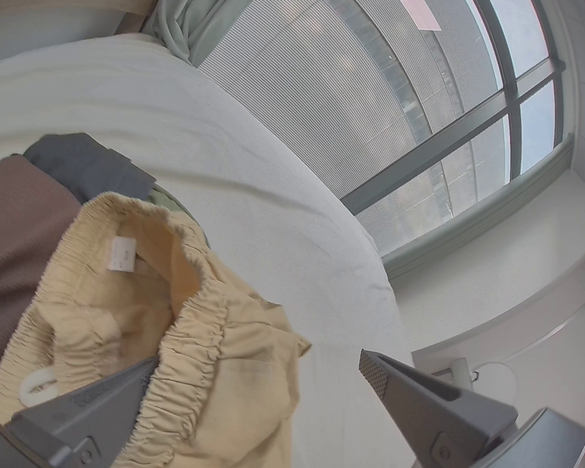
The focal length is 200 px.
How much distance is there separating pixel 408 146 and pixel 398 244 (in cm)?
90.0

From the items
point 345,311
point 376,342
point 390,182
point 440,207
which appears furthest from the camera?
point 440,207

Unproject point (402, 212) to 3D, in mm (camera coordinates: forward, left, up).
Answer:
(1570, -884, 185)

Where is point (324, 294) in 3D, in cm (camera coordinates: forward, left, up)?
(47.1, -7.7, -14.2)

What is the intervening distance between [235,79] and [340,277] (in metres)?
1.07

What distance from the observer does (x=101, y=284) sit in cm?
10.9

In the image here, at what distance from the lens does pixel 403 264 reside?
1843 millimetres

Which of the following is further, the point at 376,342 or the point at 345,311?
the point at 376,342

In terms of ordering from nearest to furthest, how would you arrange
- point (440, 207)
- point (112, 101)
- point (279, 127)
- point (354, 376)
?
1. point (112, 101)
2. point (354, 376)
3. point (279, 127)
4. point (440, 207)

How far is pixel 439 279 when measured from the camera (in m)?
1.78

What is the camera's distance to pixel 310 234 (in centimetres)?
59.3

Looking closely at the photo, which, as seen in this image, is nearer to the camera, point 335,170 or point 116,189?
point 116,189

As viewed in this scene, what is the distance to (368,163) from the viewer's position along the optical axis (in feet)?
4.51

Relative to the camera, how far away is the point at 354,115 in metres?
1.13

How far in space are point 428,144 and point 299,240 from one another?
4.428 feet

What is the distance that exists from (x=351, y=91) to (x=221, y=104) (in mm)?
776

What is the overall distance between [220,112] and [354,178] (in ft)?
3.59

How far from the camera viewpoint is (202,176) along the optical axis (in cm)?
33.7

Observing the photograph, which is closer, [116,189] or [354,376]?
[116,189]

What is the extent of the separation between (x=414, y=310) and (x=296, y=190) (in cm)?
185.9

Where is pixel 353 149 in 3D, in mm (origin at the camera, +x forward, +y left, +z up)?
(1293, -407, 554)

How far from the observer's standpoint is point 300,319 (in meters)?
0.35

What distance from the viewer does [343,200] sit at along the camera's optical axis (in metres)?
1.56
